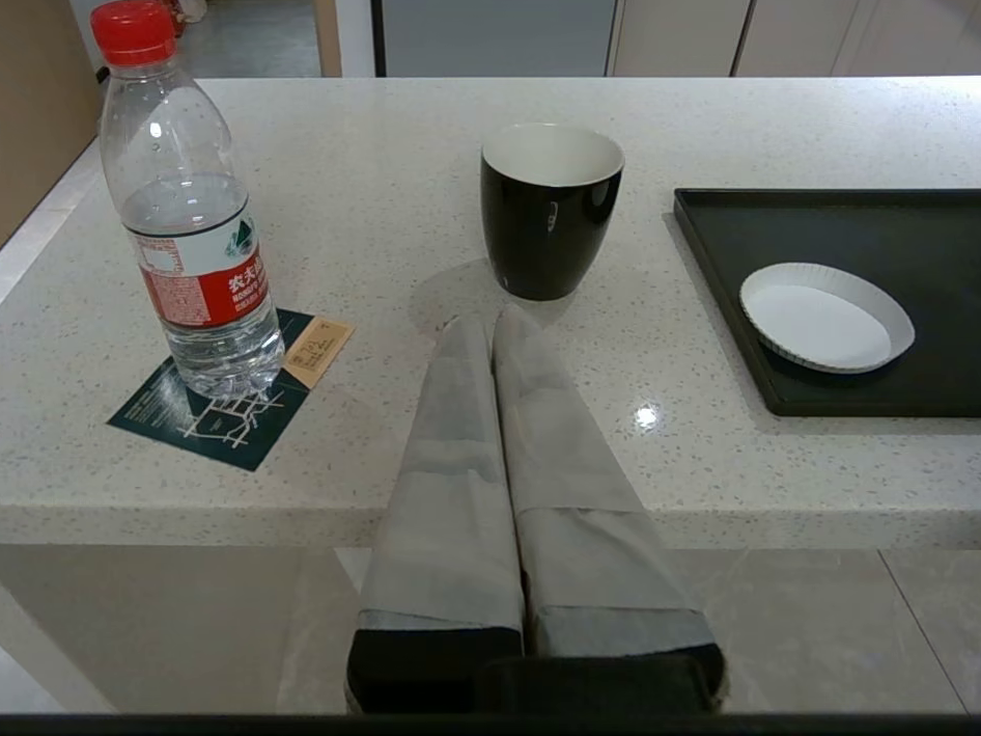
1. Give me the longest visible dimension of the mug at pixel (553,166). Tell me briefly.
Probably 122 millimeters.
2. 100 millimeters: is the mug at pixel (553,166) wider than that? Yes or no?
no
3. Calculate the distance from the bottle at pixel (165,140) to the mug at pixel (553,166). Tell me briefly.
Roughly 275 millimeters.
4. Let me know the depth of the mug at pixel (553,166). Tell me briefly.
479 millimeters from the camera.
